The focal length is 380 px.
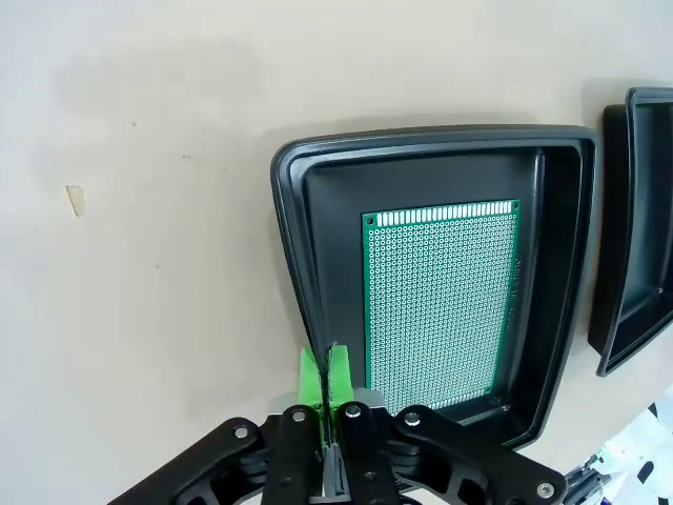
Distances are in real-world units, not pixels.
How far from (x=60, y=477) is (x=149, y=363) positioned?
0.12 metres

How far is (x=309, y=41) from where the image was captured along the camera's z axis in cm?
12.3

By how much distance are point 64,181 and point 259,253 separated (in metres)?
0.08

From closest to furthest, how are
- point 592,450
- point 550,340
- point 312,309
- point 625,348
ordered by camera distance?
point 312,309 < point 550,340 < point 625,348 < point 592,450

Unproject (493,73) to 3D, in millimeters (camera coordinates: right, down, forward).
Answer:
(70, -82, 145)

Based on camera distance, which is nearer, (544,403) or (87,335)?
(87,335)

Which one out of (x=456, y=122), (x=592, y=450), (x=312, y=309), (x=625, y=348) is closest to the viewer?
(x=312, y=309)

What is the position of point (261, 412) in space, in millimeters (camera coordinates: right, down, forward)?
(-36, 76, 172)

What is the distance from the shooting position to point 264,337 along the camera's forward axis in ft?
0.52

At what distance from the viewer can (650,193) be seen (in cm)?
20.1

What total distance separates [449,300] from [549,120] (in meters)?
0.10

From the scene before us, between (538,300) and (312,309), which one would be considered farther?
(538,300)

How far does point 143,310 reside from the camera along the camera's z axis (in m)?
0.14

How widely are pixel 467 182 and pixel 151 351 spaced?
150 mm

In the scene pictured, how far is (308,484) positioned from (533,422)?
169mm

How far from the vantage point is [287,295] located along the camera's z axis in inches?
6.10

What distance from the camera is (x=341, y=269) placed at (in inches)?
5.83

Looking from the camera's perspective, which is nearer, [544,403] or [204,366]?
[204,366]

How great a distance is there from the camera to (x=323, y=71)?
0.13 metres

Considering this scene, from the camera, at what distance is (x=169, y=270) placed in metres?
0.14

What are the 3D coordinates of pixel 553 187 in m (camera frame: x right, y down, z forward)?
(0.100, -0.032, 0.152)

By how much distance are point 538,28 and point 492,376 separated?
0.609 feet

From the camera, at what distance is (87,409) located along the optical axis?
14.7cm
